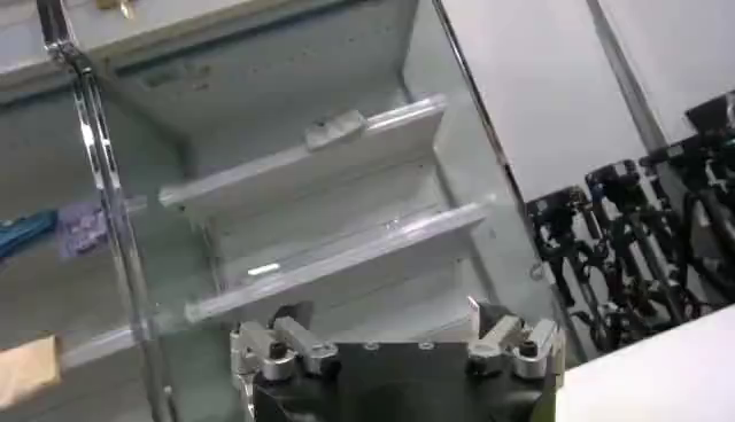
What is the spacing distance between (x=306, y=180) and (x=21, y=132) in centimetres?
84.0

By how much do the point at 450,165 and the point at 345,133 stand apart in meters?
0.432

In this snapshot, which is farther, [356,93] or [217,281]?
[356,93]

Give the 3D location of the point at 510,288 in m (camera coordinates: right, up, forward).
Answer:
(0.443, -0.227, 1.182)

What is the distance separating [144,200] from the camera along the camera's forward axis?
3.355 feet

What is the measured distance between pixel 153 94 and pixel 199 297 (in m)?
0.646

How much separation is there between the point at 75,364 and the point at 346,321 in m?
0.776

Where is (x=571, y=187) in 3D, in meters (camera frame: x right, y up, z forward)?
(0.607, 0.085, 1.130)

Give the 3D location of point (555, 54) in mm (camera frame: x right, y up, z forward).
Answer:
(891, 771, 1796)

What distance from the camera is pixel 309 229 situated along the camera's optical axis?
143.2 centimetres

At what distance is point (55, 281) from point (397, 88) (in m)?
1.442

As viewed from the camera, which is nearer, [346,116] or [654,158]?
[346,116]

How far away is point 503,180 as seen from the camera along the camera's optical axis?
985mm

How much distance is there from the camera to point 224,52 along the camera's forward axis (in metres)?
1.118

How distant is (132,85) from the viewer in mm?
1091

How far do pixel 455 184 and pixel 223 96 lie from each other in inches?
34.12

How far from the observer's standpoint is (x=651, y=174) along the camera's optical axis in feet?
4.748

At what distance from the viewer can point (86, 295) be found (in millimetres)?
1337

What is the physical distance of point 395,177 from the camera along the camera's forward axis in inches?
58.36

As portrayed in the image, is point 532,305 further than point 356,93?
No

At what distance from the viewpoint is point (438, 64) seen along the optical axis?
44.70 inches
